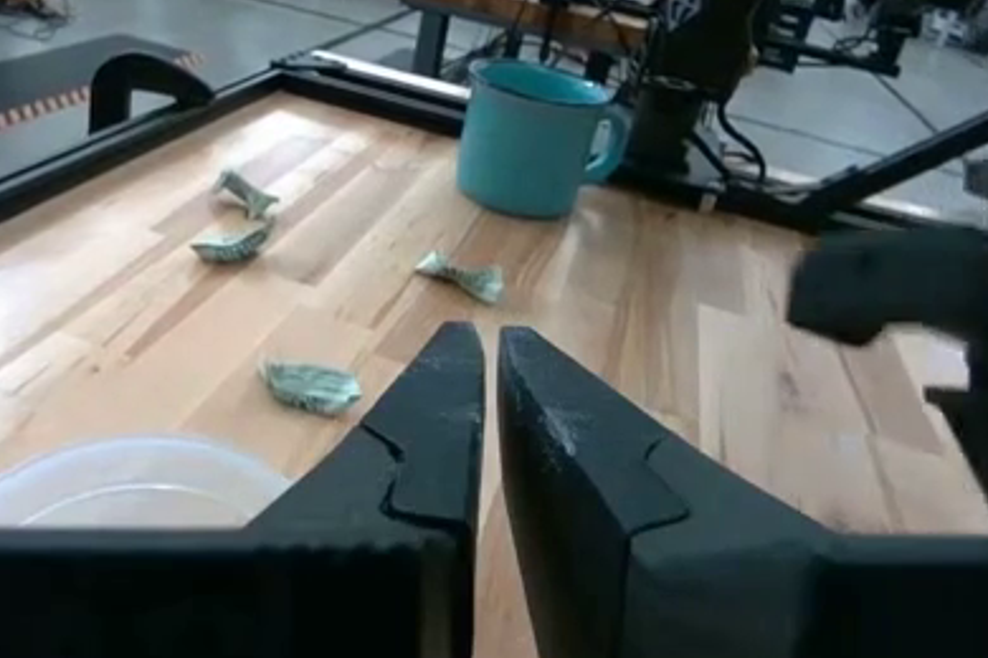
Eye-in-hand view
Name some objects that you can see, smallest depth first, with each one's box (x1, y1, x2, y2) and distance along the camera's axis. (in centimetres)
- green wrapped candy: [261, 362, 362, 418], 39.5 cm
- green wrapped candy: [190, 218, 274, 263], 49.9 cm
- green wrapped candy: [415, 251, 504, 306], 51.5 cm
- green wrapped candy: [215, 170, 279, 220], 56.4 cm
- teal enamel mug: [459, 61, 631, 218], 61.5 cm

